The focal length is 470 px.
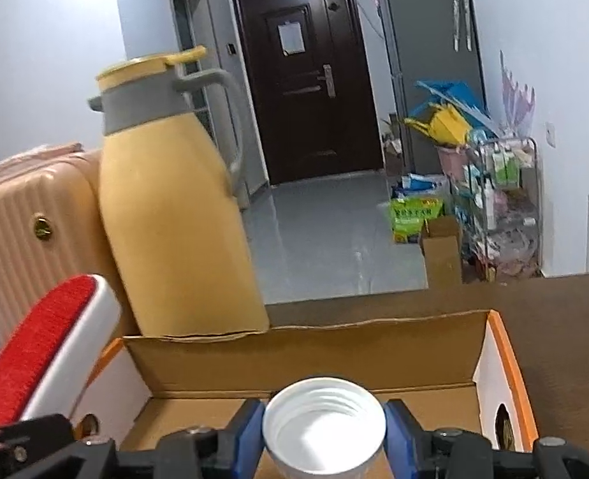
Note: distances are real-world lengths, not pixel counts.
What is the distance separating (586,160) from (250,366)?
52.27 inches

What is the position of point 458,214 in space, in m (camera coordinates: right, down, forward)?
(0.862, -0.145, 2.417)

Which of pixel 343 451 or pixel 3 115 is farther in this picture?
pixel 3 115

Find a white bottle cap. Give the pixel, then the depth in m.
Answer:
(324,434), 0.129 m

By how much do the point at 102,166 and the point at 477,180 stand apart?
187.9cm

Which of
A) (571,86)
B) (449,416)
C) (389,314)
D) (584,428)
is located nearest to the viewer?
(584,428)

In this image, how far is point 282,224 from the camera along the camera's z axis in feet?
12.379

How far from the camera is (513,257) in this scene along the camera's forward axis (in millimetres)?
1945

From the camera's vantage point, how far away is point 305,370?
384 millimetres

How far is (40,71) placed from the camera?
2.602 metres

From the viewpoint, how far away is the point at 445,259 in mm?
2026

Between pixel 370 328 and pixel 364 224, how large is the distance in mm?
3019

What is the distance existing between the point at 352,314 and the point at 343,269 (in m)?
2.208

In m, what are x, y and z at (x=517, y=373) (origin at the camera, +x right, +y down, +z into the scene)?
(0.133, 0.078, 0.254)

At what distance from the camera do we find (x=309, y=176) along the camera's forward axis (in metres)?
4.762

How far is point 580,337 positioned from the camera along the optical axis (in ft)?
1.249

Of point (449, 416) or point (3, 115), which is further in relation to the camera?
point (3, 115)

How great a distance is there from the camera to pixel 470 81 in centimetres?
266.3
